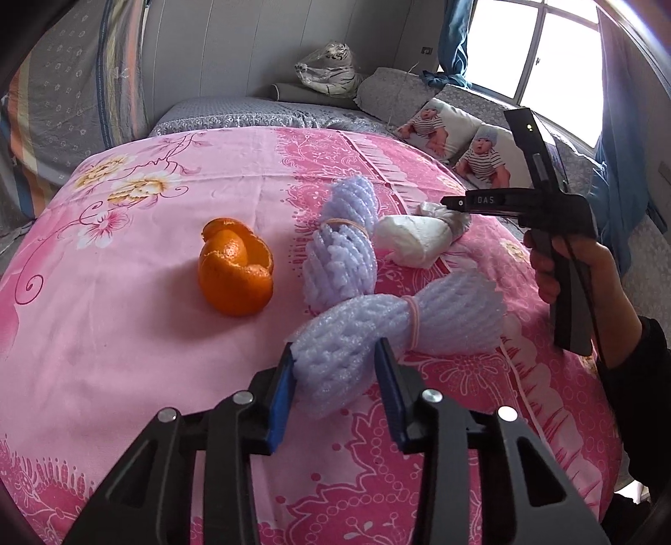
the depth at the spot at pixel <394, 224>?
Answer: About 0.190 meters from the camera.
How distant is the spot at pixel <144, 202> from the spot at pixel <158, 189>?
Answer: It's about 0.029 meters.
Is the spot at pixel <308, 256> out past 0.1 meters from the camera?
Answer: yes
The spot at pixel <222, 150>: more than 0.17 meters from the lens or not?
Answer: yes
